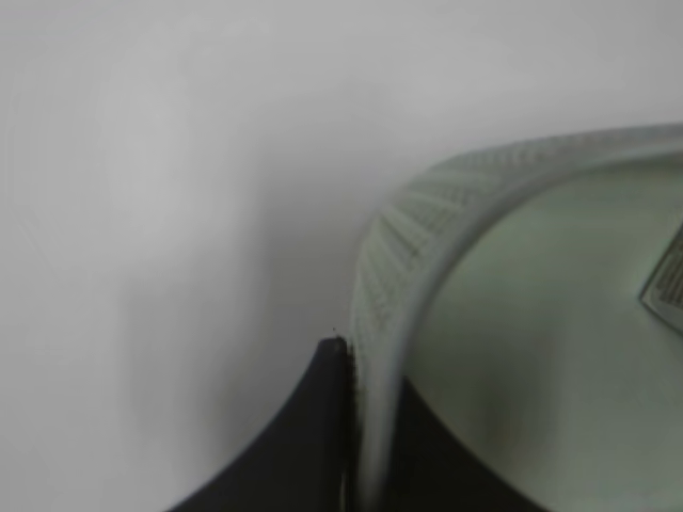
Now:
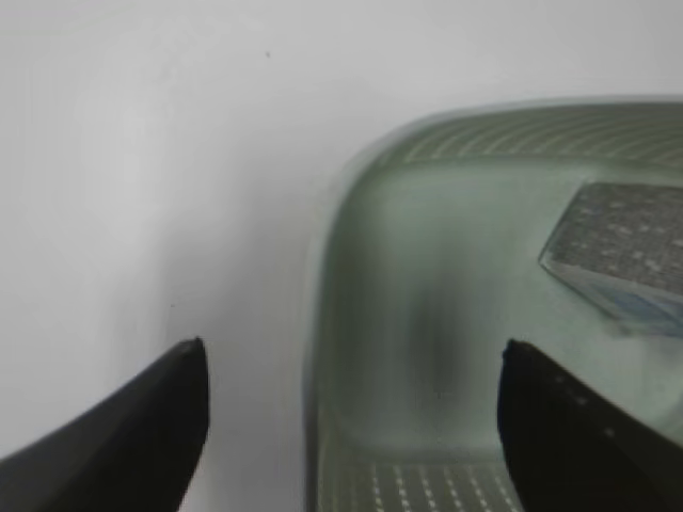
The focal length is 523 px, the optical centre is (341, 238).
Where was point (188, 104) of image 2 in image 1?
[196, 90]
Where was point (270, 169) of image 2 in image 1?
[272, 148]
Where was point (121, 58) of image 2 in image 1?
[135, 50]
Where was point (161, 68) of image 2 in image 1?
[172, 59]
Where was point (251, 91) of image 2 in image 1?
[253, 77]
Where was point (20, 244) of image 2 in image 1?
[50, 221]
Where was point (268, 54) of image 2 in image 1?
[267, 43]
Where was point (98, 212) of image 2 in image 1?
[118, 191]
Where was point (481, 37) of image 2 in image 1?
[463, 23]
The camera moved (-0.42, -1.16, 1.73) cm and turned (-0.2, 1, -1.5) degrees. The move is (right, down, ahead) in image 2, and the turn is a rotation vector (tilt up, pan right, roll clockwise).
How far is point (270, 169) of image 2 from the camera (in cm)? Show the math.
Match in image 1: (272, 148)
Lens distortion: small
Without the rotation = (272, 148) rotated by (0.2, -1, 1.5) degrees = (265, 144)
Shift in y = 144 - 169 = -25 px
Pixels from centre = 144 - 238 = -94 px
Depth = (focal length * move down - pixels from centre * move ahead) / shift = (523 * (-1.16) - (-94) * 1.73) / (-25) = (-606.68 - (-162.62)) / (-25) = -444.06 / (-25) = 17.8 cm
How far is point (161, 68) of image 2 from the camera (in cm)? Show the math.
Match in image 1: (172, 59)
Lens distortion: small
Without the rotation = (172, 59) rotated by (0.2, -1, 1.5) degrees = (166, 51)
Shift in y = 51 - 68 = -17 px
Pixels from centre = 51 - 238 = -187 px
Depth = (focal length * move down - pixels from centre * move ahead) / shift = (523 * (-1.16) - (-187) * 1.73) / (-17) = (-606.68 - (-323.51)) / (-17) = -283.17 / (-17) = 16.7 cm
